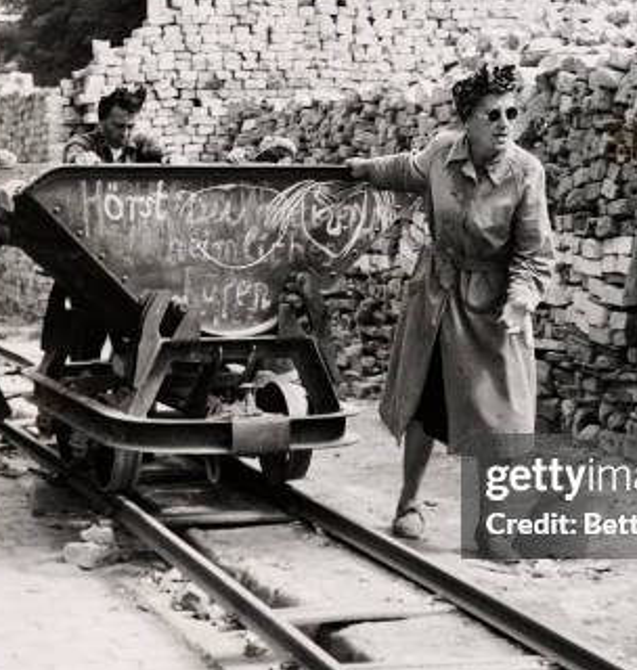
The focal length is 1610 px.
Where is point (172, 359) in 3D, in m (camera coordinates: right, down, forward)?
(-0.62, 0.10, 6.88)

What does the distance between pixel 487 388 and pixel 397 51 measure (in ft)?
47.5

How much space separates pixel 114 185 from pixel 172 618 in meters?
1.99

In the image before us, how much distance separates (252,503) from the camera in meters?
7.53

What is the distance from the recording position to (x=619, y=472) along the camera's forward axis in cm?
739

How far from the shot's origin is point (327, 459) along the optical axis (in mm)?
8906

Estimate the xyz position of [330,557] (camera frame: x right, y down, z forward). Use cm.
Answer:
(5, 89, 645)

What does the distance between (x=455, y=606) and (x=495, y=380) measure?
1067 millimetres

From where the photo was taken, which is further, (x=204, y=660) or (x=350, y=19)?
(x=350, y=19)

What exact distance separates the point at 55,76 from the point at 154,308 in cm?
2864

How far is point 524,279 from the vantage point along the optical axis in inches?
243

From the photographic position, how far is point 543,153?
885 centimetres

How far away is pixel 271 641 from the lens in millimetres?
5062

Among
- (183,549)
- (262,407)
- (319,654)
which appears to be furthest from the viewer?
(262,407)

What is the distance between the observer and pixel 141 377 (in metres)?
6.82

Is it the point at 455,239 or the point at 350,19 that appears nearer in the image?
the point at 455,239

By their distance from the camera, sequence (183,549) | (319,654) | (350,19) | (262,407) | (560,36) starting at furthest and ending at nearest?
1. (350,19)
2. (560,36)
3. (262,407)
4. (183,549)
5. (319,654)

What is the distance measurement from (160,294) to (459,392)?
56.5 inches

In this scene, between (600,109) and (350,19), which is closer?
(600,109)

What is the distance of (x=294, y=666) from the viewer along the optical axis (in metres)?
4.77

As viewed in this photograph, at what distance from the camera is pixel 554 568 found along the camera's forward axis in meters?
6.21

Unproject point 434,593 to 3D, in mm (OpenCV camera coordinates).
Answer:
(416, 923, 5756)

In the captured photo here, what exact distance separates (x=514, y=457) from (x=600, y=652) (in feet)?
5.55
